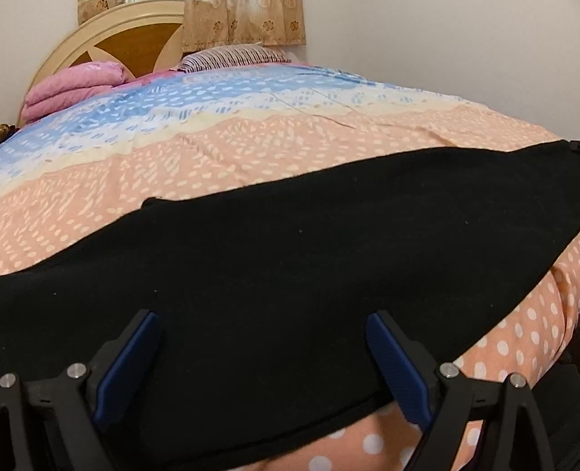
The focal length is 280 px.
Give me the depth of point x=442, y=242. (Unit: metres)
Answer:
0.159 metres
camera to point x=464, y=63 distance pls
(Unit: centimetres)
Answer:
118.1 centimetres
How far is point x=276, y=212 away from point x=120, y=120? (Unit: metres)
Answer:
0.559 metres
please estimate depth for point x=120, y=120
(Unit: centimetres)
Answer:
50.8 centimetres
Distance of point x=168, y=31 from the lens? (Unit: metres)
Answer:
1.298 metres
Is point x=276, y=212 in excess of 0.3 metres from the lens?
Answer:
no
